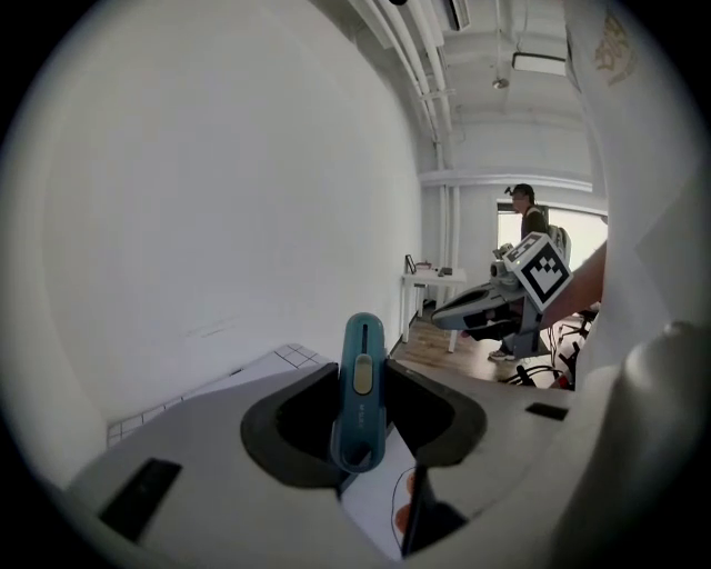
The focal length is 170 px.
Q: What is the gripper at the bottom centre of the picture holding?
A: It is holding a teal utility knife with a beige slider.
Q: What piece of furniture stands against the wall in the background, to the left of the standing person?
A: A white table
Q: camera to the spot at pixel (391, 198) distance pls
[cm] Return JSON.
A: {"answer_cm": 123.0}
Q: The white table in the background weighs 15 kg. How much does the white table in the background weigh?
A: 15 kg
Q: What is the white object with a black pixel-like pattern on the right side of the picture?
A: It is a cube with a black-and-white square marker printed on it.
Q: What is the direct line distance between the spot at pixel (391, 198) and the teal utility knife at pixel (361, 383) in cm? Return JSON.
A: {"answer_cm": 137.6}
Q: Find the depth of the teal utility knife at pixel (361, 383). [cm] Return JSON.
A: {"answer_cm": 9.3}
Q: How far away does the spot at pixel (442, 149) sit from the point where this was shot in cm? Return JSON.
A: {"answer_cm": 187.3}
